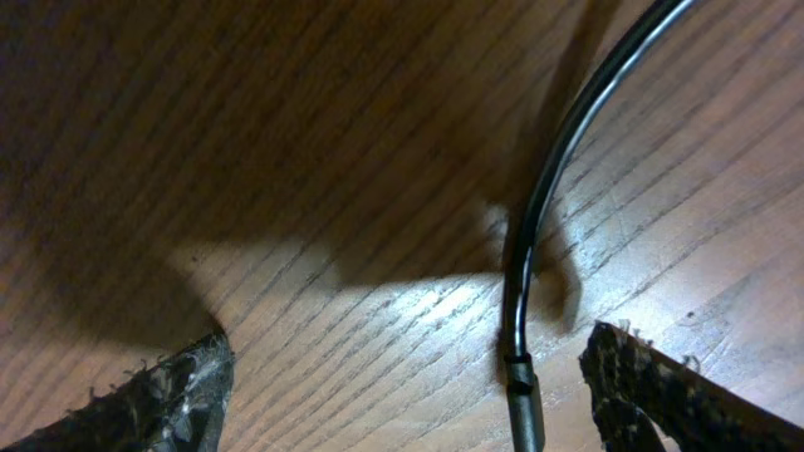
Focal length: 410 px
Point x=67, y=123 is 0.0 cm above the tabletop.
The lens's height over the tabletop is 7.7 cm.
